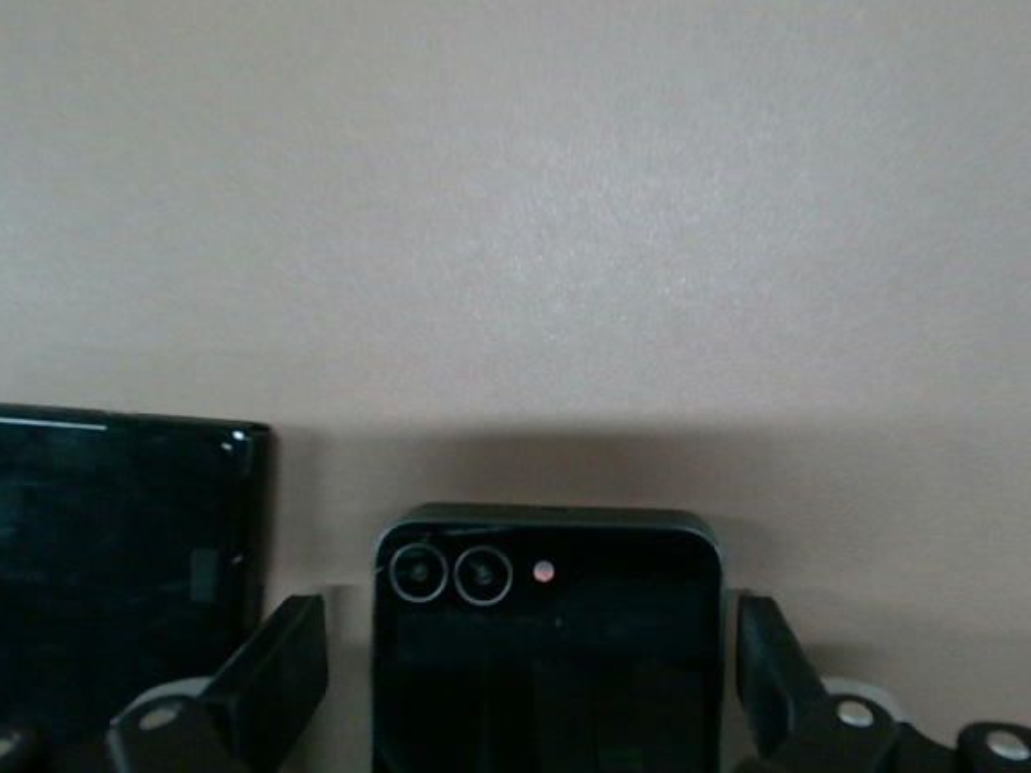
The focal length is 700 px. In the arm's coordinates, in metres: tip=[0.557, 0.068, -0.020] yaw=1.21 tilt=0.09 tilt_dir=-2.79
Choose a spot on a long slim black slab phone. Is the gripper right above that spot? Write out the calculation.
Long slim black slab phone: at (121, 567)
Going straight down, the gripper lands at: (532, 612)
Error right in the picture ≈ -0.087 m
Error up in the picture ≈ 0.016 m
Picture right, in the arm's axes = (cos(yaw), sin(yaw)) = (cos(1.21), sin(1.21)) = (0.353, 0.936)
Picture up, in the arm's axes = (-sin(yaw), cos(yaw)) = (-0.936, 0.353)
Move = error right × picture right + error up × picture up = -0.087 × (0.353, 0.936) + 0.016 × (-0.936, 0.353) = (-0.046, -0.076) m
New position = tip + move = (0.557, 0.068) + (-0.046, -0.076) = (0.511, -0.008) m
Distance to move = √((-0.046)² + (-0.076)²) = 0.089 m
Lined up (within 0.02 m)? 0.089 ≥ 0.02, so no
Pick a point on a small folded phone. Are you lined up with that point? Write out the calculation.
Small folded phone: at (547, 639)
Going straight down, the gripper lands at: (532, 612)
Error right in the picture ≈ 0.006 m
Error up in the picture ≈ 0.006 m (measured in the arm's xy plane; from this camera angle, the point appears below the landing spot)
Picture right, in the arm's axes = (cos(yaw), sin(yaw)) = (cos(1.21), sin(1.21)) = (0.353, 0.936)
Picture up, in the arm's axes = (-sin(yaw), cos(yaw)) = (-0.936, 0.353)
Move = error right × picture right + error up × picture up = 0.006 × (0.353, 0.936) + 0.006 × (-0.936, 0.353) = (-0.003, 0.008) m
New position = tip + move = (0.557, 0.068) + (-0.003, 0.008) = (0.554, 0.076) m
Distance to move = √((-0.003)² + 0.008²) = 0.009 m
Lined up (within 0.02 m)? 0.009 < 0.02, so yes
